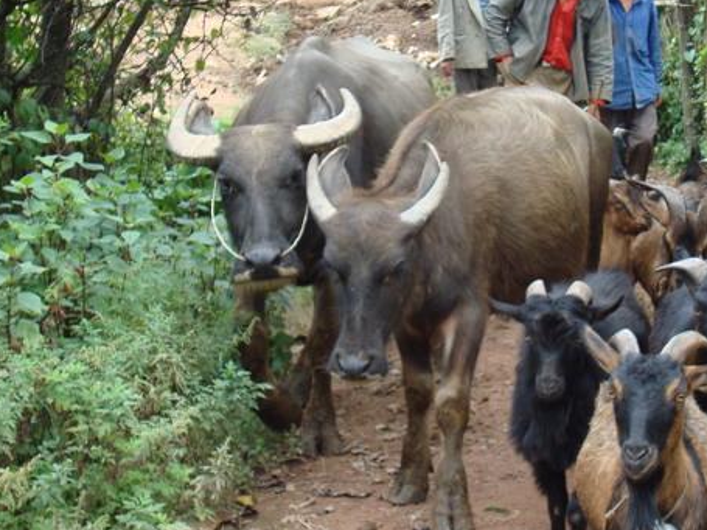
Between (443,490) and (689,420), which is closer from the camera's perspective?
(689,420)

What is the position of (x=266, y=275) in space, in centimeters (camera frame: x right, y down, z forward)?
(-48, 6, 840)

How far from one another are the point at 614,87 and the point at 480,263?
4343 mm

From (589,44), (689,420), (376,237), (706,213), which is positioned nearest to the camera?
(689,420)

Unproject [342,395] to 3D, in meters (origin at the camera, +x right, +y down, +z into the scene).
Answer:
(-0.07, 0.89, 10.32)

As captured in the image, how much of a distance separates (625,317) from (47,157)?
3193 millimetres

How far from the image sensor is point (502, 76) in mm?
12137

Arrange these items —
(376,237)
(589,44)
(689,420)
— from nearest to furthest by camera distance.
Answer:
(689,420) < (376,237) < (589,44)

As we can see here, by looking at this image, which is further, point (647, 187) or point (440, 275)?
point (647, 187)

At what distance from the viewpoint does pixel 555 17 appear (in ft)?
37.4

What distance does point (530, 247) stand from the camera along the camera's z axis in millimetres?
8612

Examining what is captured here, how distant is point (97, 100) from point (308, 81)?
184 cm

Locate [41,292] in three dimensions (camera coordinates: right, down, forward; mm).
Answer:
(-1602, 143, 7838)

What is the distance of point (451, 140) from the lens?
859 cm

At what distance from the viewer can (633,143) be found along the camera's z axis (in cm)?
1224

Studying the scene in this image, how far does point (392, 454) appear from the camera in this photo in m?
9.24

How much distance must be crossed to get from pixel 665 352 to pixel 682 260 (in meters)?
2.32

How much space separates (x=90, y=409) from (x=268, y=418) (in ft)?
6.99

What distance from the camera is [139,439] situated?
710 centimetres

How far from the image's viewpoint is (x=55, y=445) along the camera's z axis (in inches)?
281

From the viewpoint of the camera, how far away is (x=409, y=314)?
7.82 meters

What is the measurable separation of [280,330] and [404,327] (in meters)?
1.94
